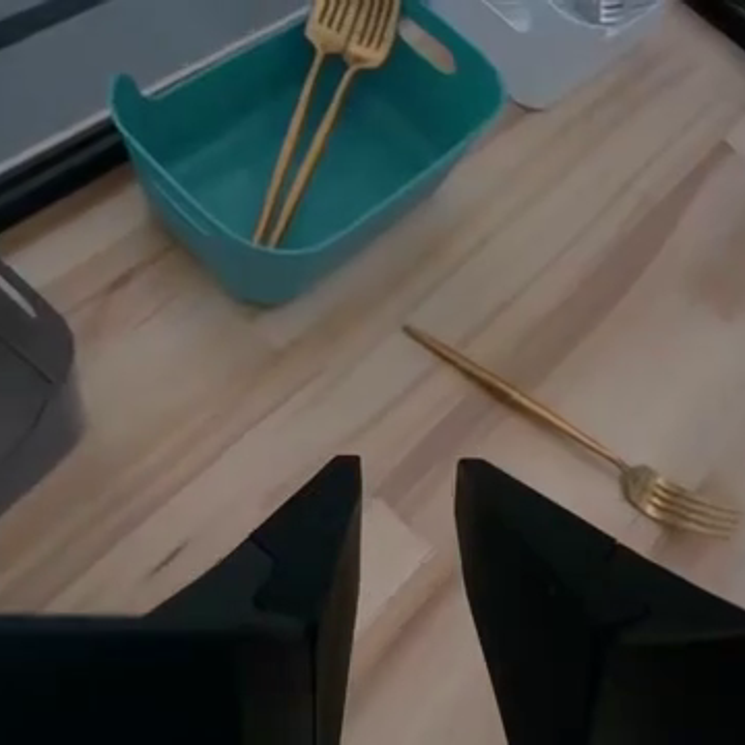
TCP correction for the teal bin at pixel (191, 154) - left 0.114 m, up 0.045 m
jaw tips to the grey bin at pixel (5, 340) forward along the gripper's pointing direction - 0.238 m
the grey bin at pixel (5, 340) lateral displacement from the gripper axis - left 0.196 m
the teal bin at pixel (191, 154) distance from viewpoint - 0.412 m
